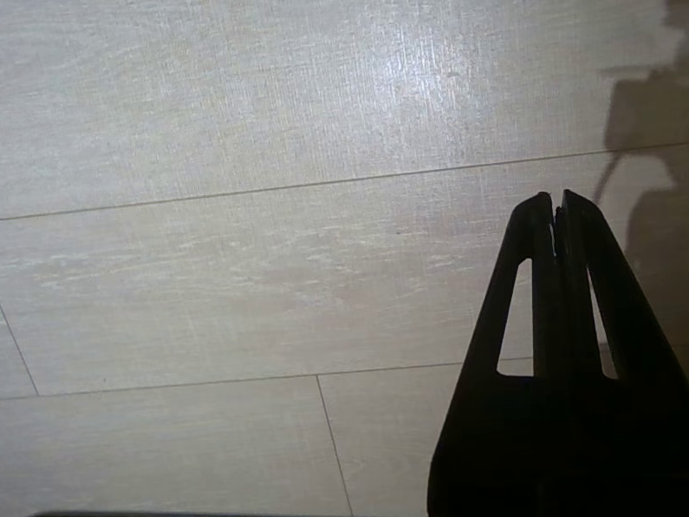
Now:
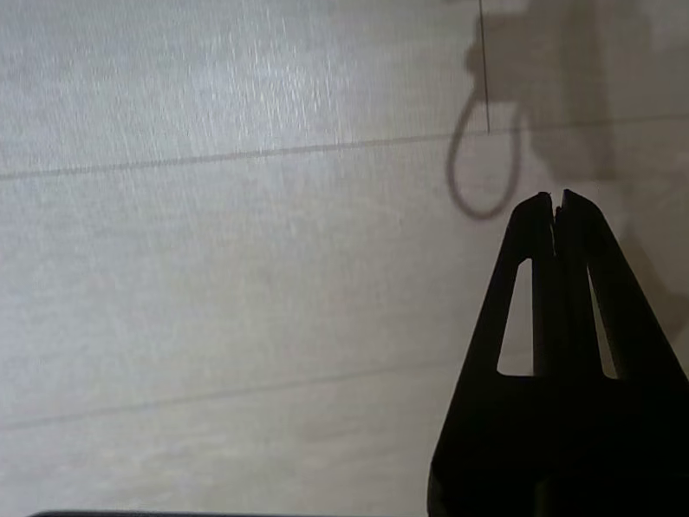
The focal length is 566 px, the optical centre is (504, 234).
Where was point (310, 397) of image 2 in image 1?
[438, 189]
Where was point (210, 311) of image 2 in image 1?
[354, 94]
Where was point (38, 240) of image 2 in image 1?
[225, 22]
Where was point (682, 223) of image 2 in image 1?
out of view
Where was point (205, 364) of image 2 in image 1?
[349, 149]
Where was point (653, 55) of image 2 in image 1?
out of view
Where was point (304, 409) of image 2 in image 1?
[432, 202]
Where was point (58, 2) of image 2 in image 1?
out of view
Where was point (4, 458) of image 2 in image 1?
[194, 231]
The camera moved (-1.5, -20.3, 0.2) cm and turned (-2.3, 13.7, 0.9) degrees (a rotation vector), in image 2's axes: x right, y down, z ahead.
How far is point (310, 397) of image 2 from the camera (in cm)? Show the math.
In image 1: (438, 189)
Lens distortion: small
Without the rotation = (438, 189) rotated by (2.3, -13.7, -0.9) degrees = (292, 165)
Disparity in y = 165 − 397 = -232 px
Pixels from centre = 165 − 234 = -69 px
Depth = (focal length × move down − pixels from centre × move ahead) / disparity = (566 × (-20.3) − (-69) × 0.2) / (-232) = (-11489.8 − (-13.8)) / (-232) = -11476 / (-232) = 49.5 cm
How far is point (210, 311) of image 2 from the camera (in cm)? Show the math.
In image 1: (354, 94)
Lens distortion: small
Without the rotation = (354, 94) rotated by (2.3, -13.7, -0.9) degrees = (191, 58)
Disparity in y = 58 − 311 = -253 px
Pixels from centre = 58 − 234 = -176 px
Depth = (focal length × move down − pixels from centre × move ahead) / disparity = (566 × (-20.3) − (-176) × 0.2) / (-253) = (-11489.8 − (-35.2)) / (-253) = -11454.6 / (-253) = 45.3 cm
